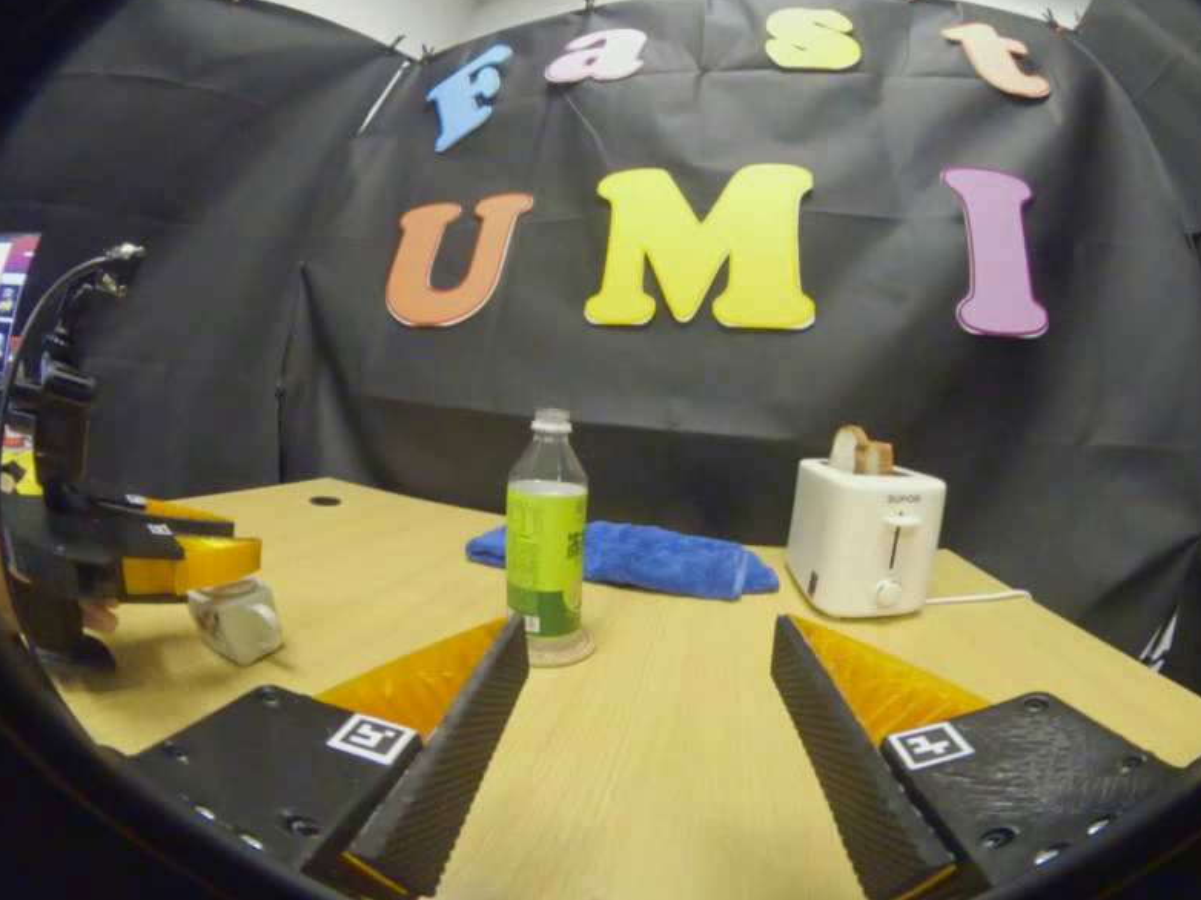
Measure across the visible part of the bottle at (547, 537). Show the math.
Actual size ≈ 5.9 cm
Opposite edges: (506, 539), (585, 537)
Apparent size = sqrt((585 - 506)^2 + (539 - 537)^2) = 79 px
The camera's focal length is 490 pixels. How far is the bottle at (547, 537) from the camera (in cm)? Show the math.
Distance from the camera = focal length * actual size / apparent size = 490 * 5.9 / 79 = 36.6 cm
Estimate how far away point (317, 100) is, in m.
0.897
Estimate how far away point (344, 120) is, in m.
1.012
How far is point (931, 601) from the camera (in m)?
0.453
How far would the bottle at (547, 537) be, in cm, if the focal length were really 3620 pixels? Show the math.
Distance from the camera = focal length * actual size / apparent size = 3620 * 5.9 / 79 = 270.4 cm
